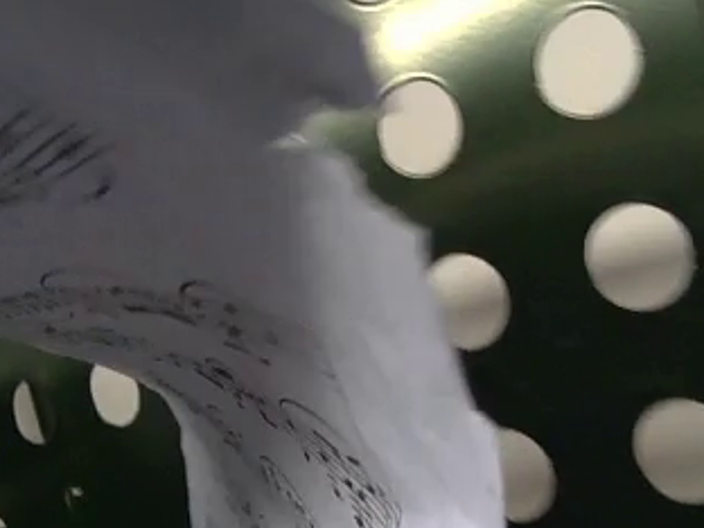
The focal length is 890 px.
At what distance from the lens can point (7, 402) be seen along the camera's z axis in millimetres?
314

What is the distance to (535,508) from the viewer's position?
20.6 cm

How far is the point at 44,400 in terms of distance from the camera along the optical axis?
0.997ft

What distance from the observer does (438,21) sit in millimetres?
208

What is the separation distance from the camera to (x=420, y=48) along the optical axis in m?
0.211
